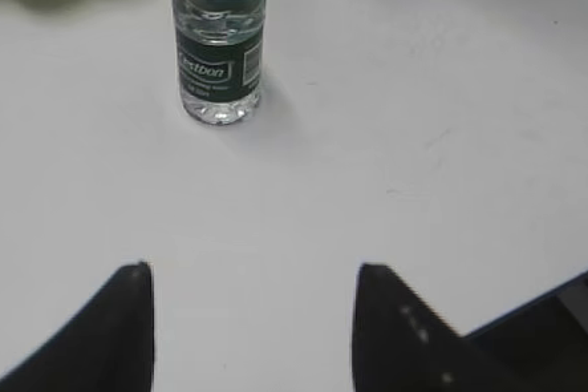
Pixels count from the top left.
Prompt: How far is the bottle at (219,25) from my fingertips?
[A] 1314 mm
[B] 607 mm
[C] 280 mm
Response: C

